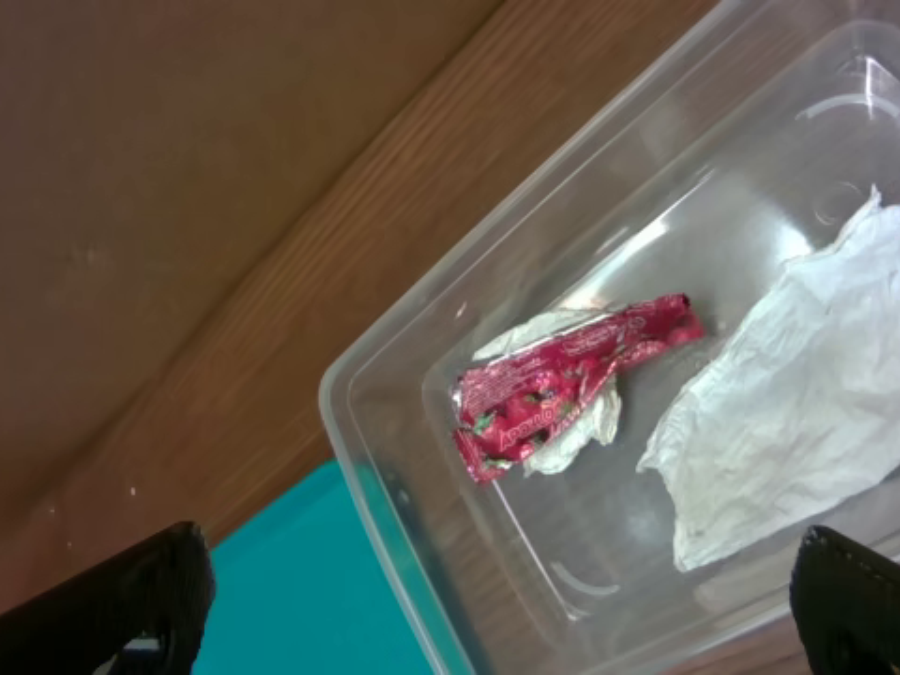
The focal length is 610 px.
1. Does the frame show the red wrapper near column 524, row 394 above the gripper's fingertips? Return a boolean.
True.
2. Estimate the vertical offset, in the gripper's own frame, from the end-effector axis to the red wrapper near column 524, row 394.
0.089 m down.
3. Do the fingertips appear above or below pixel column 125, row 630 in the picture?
Above.
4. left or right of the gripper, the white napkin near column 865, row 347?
Right.
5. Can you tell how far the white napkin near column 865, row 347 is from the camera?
0.266 m.
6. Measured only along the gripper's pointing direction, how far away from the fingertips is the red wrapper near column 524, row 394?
0.204 m.
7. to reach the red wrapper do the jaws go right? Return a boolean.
True
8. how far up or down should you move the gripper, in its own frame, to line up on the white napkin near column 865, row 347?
0.045 m down.
